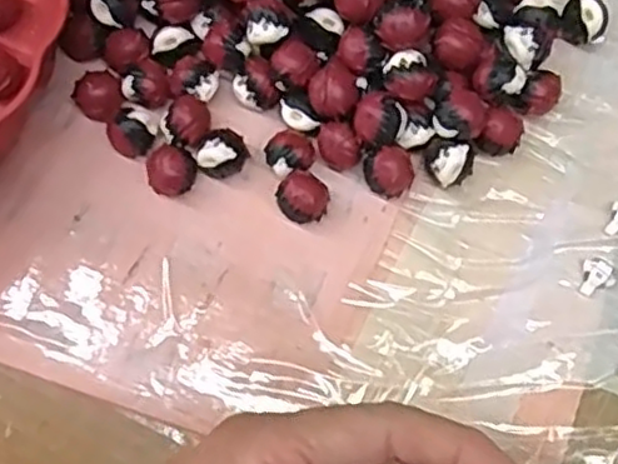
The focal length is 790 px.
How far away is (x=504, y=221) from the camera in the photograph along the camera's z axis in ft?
1.032

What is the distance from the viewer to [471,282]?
30.8 centimetres

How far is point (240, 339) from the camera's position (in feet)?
1.009

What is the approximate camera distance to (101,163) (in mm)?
336

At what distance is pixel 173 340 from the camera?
1.016ft

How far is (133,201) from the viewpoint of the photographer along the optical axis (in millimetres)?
329

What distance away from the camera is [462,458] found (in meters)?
0.222

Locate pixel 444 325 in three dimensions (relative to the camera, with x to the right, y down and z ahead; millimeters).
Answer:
(52, 36, 303)

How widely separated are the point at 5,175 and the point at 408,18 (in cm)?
17.9

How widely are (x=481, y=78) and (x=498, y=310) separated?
0.091m

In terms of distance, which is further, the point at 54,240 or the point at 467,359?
the point at 54,240

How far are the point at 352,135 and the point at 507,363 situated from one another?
0.346 ft

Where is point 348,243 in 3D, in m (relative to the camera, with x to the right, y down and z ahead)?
(0.016, 0.004, 0.319)

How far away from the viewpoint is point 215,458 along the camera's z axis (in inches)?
8.68

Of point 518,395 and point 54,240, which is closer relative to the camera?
point 518,395

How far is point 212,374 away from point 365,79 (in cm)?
13.1

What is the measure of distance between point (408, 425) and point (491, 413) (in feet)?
0.268

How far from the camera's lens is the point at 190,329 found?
12.20 inches

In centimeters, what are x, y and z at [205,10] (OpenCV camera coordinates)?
(-4.4, -9.5, 33.7)
